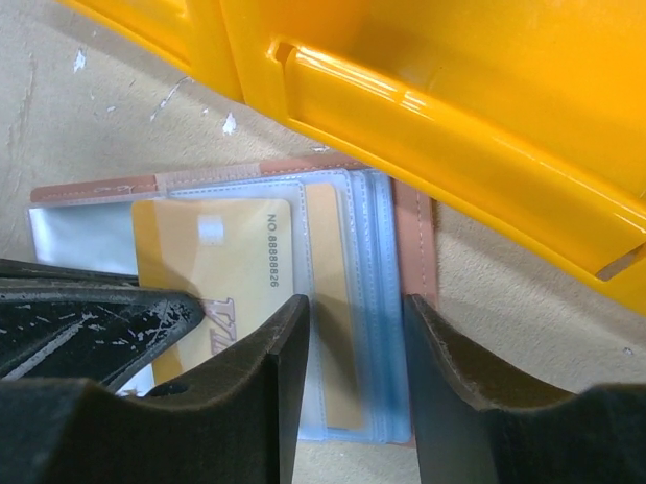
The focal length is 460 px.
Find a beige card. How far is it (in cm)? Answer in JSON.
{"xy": [329, 273], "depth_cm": 15.3}
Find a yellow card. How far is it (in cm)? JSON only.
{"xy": [213, 244], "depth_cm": 16.1}
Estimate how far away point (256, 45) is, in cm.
10.4
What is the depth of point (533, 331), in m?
0.145
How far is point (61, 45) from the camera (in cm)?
17.7
